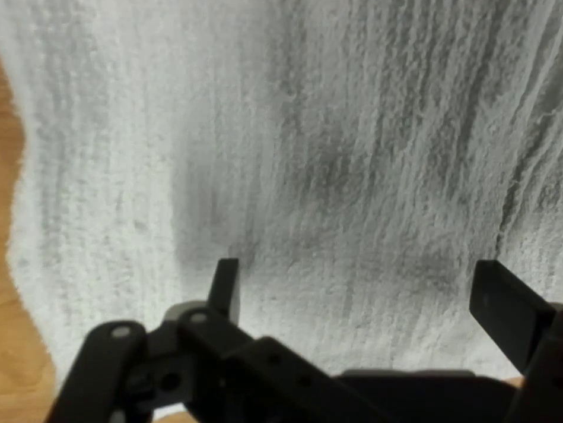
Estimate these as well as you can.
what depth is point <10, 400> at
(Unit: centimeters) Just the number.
22.7

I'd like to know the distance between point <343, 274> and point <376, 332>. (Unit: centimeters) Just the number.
3.8

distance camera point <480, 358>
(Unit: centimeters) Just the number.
21.4

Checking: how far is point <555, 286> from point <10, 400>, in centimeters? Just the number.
27.5

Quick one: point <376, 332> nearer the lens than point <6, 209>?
no

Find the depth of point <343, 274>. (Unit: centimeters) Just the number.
18.9

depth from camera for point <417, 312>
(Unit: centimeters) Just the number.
20.0

